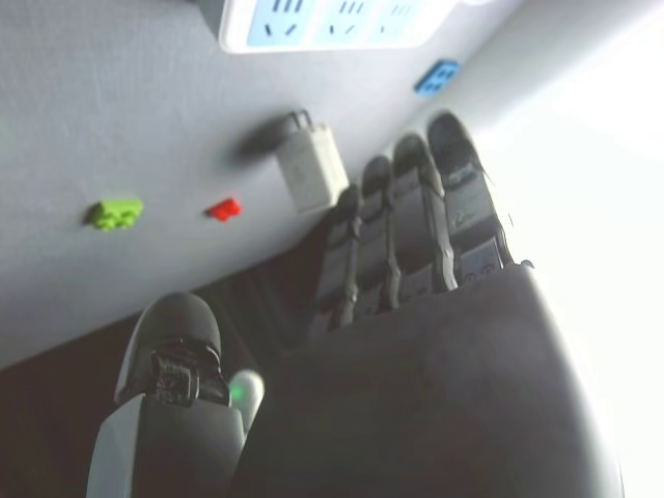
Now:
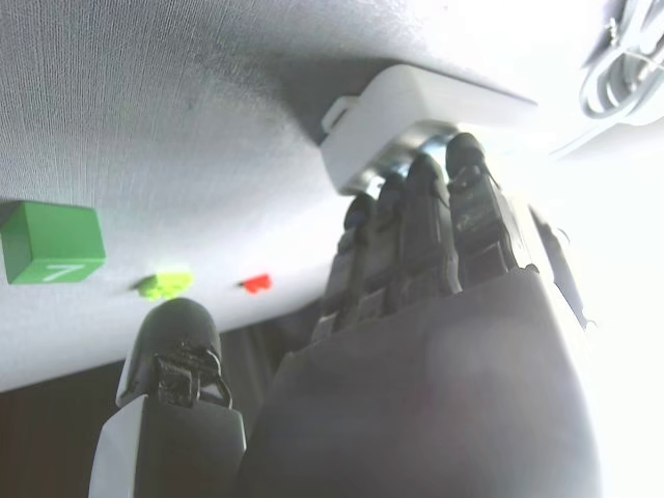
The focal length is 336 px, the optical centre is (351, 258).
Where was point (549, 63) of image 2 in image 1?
out of view
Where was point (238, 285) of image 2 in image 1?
[204, 214]
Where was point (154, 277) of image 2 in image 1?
[100, 205]
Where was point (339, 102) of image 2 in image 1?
out of view
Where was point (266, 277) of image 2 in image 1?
[231, 201]
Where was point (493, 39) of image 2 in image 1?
out of view
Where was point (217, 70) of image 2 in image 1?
out of view
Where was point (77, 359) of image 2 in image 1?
[81, 319]
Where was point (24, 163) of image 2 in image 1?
out of view
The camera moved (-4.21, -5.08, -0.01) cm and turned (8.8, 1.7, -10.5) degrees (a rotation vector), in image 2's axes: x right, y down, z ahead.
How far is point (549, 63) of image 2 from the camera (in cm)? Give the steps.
Same point in image 1: out of view, so can't triangulate
Estimated depth ≈ 18.8 cm
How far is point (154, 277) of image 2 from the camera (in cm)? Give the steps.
Same point in image 1: (100, 205)
Lens distortion: small
Corrected for the turn = (100, 205) rotated by (-8.8, -1.7, 10.5) degrees = (99, 211)
Disparity in y = 211 - 277 = -66 px
Pixels from centre = 211 - 258 = -47 px
Depth = (focal length × move down - pixels from centre × move ahead) / disparity = (336 × (-5.08) - (-47) × (-0.01)) / (-66) = (-1706.88 - 0.47) / (-66) = -1707.35 / (-66) = 25.9 cm
